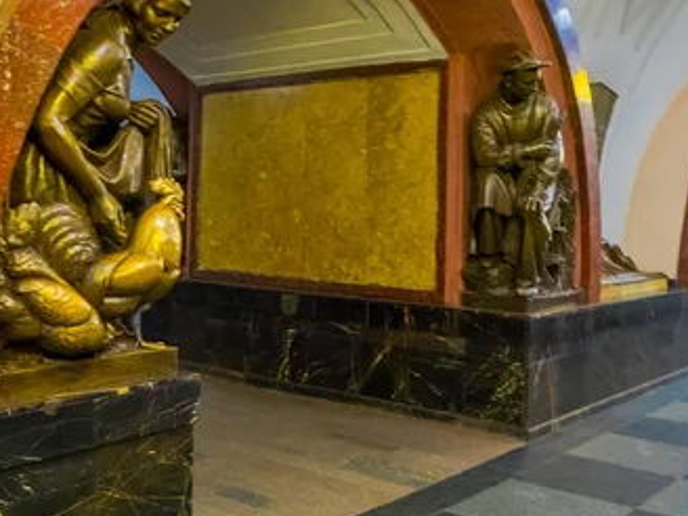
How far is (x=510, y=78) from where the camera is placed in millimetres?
4892

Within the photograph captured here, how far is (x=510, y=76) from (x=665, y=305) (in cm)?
255

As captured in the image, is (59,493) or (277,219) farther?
(277,219)

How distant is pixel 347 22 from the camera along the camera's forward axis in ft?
16.4

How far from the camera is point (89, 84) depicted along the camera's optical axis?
8.58ft

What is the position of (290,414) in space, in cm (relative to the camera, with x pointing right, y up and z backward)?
(-33, -94, -507)

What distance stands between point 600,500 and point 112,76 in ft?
8.95

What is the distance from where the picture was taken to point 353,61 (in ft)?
17.3

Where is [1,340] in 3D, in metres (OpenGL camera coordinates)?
(-1.03, -0.25, -2.48)

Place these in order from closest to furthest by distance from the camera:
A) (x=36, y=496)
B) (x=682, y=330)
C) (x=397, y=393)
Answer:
1. (x=36, y=496)
2. (x=397, y=393)
3. (x=682, y=330)

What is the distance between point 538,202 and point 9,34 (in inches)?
131

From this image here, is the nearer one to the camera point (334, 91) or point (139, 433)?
point (139, 433)

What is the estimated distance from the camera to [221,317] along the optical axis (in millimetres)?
5957

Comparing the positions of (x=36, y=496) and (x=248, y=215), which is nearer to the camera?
(x=36, y=496)

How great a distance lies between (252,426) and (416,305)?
4.01ft

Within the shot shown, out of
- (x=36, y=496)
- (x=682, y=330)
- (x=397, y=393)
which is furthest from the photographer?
(x=682, y=330)

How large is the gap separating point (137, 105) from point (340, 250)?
2.73 m

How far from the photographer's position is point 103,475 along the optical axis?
257 cm

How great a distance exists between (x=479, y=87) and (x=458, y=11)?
1.68ft

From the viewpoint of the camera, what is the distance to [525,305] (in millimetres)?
4806

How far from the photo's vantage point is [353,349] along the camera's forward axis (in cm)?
534

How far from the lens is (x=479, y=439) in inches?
185

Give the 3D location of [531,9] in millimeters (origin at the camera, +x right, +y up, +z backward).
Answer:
(1144, 1517, -4980)
